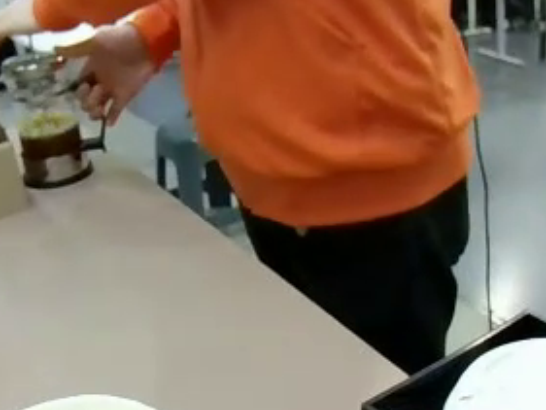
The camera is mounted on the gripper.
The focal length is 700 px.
Which lies at a shorter distance from the camera: the spot at (523, 61) or the spot at (218, 57)? Tell me briefly.
Answer: The spot at (218, 57), it seems.
Depth reading at the spot at (173, 329) (millimeters)? Roughly is fine. Tell me briefly.
Answer: Approximately 587 mm.
I'm wondering how far the spot at (68, 280) is from the spot at (525, 171). I need it in millimeters. Roughly is fine. Tell me briefly.
Answer: About 2780 mm apart.
Say the depth of the spot at (68, 280). I need it in millimeters. Roughly is fine. Answer in a sentence.
Answer: I'd say 674 mm.
What's the depth of the spot at (412, 201) in this frame (millimeters)? Roughly is fine. Tell me briefly.
Answer: Looks like 728 mm.
Distance of the spot at (525, 171) from the lens (millimeters)? Roughly is fine. Answer in a sentence.
Answer: It's roughly 3091 mm from the lens.
From this vantage point, how far off is the spot at (519, 135) (millimeters)? Roughly is fine. Tell me briefly.
Answer: Close to 3523 mm.
